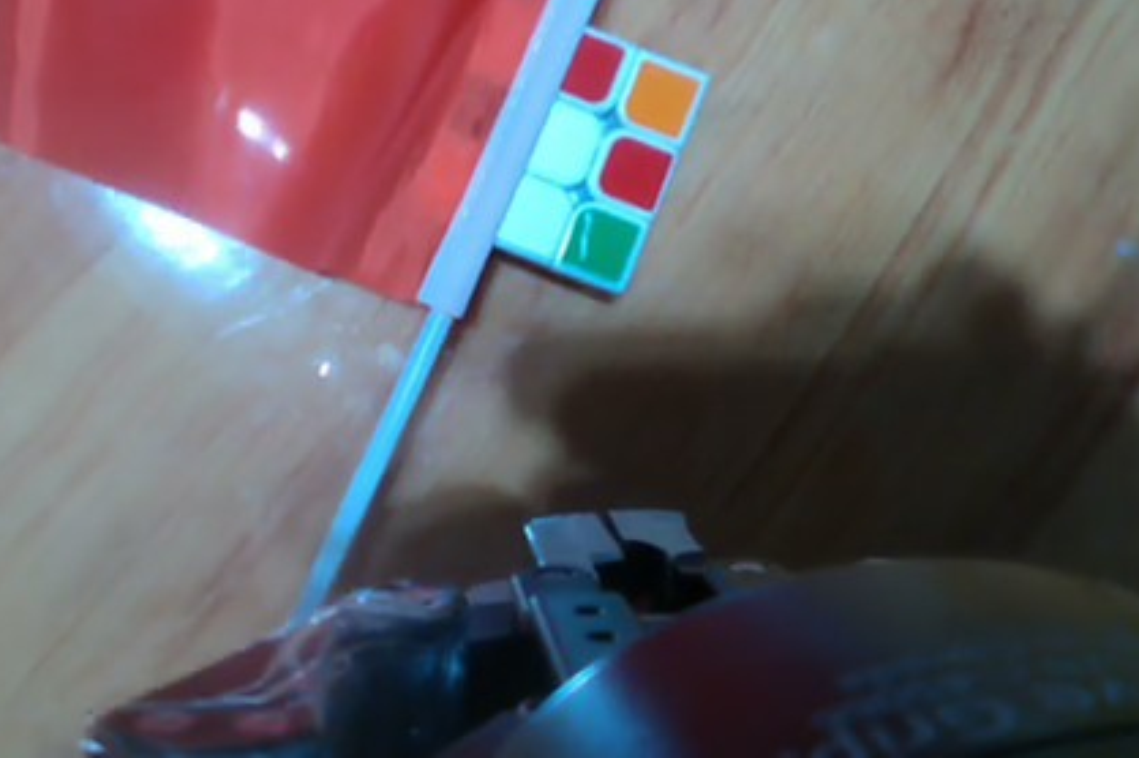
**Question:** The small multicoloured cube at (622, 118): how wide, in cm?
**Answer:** approximately 3.1cm

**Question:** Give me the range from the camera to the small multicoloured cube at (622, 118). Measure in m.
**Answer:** approximately 0.286m

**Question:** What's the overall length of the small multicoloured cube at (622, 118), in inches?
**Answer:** approximately 2.2in

